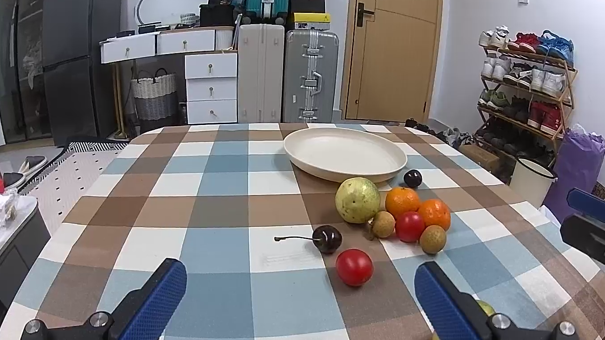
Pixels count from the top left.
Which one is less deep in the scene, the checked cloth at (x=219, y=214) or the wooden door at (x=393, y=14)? the checked cloth
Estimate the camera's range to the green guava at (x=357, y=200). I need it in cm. ~27.1 centimetres
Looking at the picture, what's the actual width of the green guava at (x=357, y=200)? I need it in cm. ~4.8 centimetres
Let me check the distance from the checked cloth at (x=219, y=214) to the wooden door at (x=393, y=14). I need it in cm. ~260.6 centimetres
